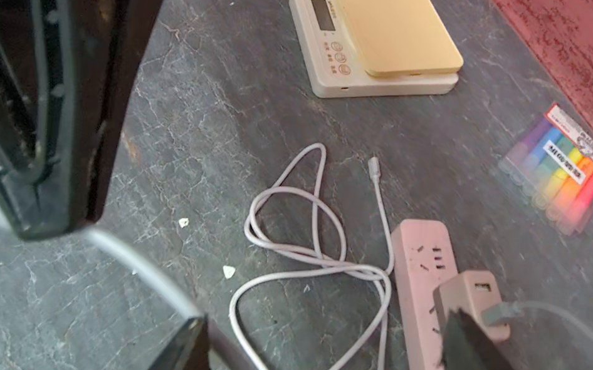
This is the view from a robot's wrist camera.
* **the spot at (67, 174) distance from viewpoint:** 10 centimeters
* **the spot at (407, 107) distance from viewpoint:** 44 centimeters
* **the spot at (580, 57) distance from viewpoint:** 52 centimeters
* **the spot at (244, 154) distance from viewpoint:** 37 centimeters
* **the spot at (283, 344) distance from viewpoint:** 32 centimeters
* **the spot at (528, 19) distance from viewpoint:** 57 centimeters
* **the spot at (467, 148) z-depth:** 44 centimeters
